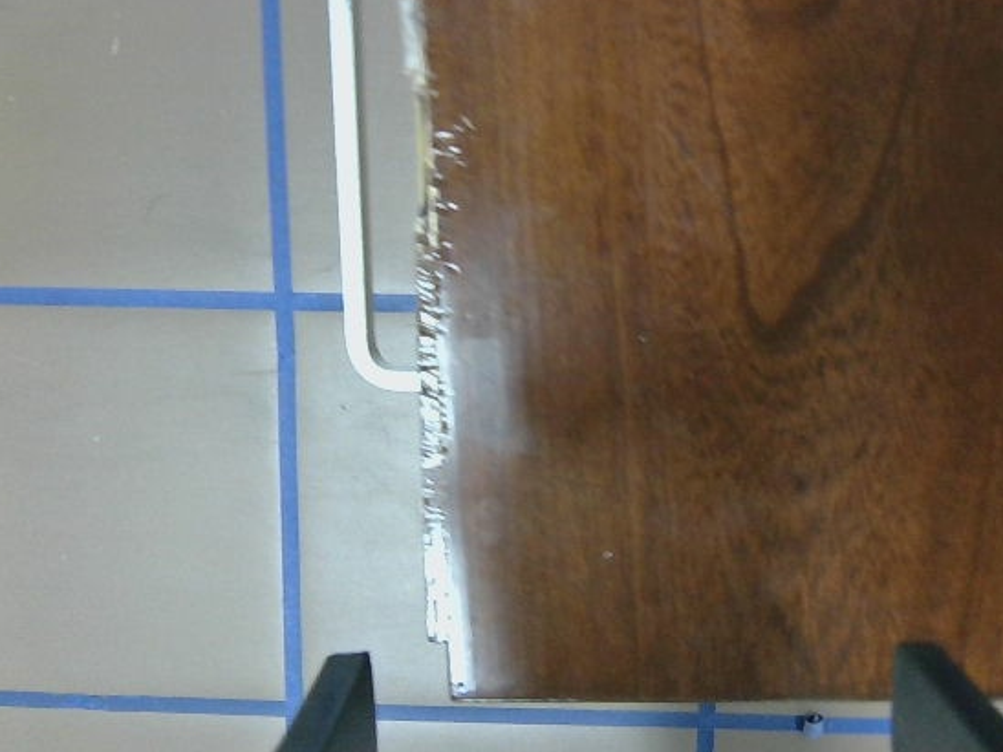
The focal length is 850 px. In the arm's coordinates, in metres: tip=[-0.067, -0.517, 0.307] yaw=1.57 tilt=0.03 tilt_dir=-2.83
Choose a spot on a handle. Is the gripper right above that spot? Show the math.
Handle: pixel (359, 344)
Going straight down, the gripper lands at: (607, 520)
Offset right in the image ≈ -0.088 m
Offset up in the image ≈ 0.053 m
Image right, in the arm's axes = (cos(yaw), sin(yaw)) = (cos(1.57), sin(1.57)) = (0.001, 1.000)
Image up, in the arm's axes = (-sin(yaw), cos(yaw)) = (-1.000, 0.001)
Move = offset right · image right + offset up · image up = -0.088 · (0.001, 1.000) + 0.053 · (-1.000, 0.001) = (-0.053, -0.088) m
New position = tip + move = (-0.067, -0.517) + (-0.053, -0.088) = (-0.120, -0.605) m
Distance to move = √((-0.053)² + (-0.088)²) = 0.103 m
Lined up (within 0.02 m)? 0.103 ≥ 0.02, so no
